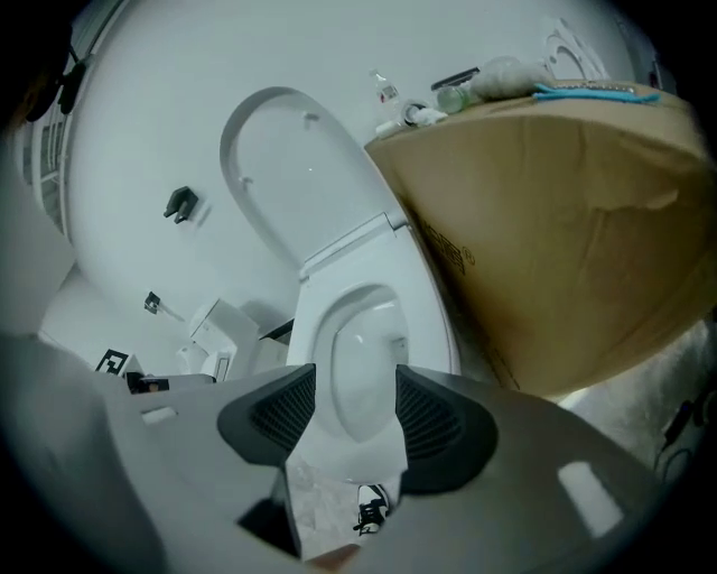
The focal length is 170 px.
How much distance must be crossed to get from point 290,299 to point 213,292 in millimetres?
572

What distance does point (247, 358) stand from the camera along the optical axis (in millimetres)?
807

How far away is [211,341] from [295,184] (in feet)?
3.296

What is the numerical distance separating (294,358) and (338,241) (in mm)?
339

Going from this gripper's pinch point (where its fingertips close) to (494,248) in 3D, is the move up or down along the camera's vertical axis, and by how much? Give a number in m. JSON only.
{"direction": "up", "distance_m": 0.100}

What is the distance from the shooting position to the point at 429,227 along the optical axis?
36.3 centimetres

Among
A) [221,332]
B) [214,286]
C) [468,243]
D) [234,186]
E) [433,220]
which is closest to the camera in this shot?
[468,243]

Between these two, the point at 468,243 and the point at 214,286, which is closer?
the point at 468,243

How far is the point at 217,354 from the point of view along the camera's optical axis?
2.270 feet

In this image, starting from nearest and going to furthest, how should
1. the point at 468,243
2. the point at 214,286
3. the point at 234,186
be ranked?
the point at 468,243, the point at 234,186, the point at 214,286

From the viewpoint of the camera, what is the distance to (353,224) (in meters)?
0.462

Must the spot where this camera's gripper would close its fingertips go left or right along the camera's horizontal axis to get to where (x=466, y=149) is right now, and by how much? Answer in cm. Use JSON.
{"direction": "right", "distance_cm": 10.9}

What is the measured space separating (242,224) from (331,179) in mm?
581

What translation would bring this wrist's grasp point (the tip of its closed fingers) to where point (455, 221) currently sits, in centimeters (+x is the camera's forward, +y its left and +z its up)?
(12.4, -15.9, 15.4)

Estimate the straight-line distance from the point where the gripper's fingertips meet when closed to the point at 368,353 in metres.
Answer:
0.434

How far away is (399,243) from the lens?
386 mm

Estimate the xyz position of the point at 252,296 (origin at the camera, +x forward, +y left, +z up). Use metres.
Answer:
(1.011, 0.684, -0.063)

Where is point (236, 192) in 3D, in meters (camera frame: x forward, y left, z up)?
(0.402, 0.355, 0.281)

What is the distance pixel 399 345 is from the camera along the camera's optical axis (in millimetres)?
538

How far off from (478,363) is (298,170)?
36.63 inches

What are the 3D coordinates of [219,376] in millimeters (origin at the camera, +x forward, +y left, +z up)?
(633, 669, -434)

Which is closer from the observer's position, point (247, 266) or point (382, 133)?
point (382, 133)

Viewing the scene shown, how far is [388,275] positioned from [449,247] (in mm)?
142

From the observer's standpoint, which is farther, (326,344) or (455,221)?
(326,344)

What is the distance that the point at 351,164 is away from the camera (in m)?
0.369

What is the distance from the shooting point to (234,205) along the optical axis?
647mm

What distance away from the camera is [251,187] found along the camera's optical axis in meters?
0.414
